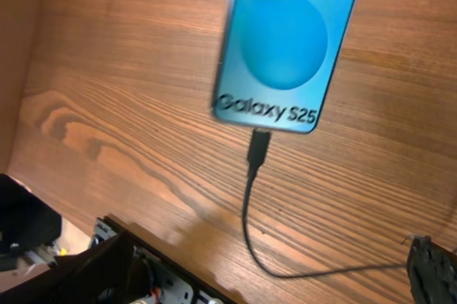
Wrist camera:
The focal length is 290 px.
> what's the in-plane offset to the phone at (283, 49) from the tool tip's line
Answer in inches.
Right by 0.2 inches and up by 2.1 inches
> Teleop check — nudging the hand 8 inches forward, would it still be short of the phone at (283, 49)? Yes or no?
No
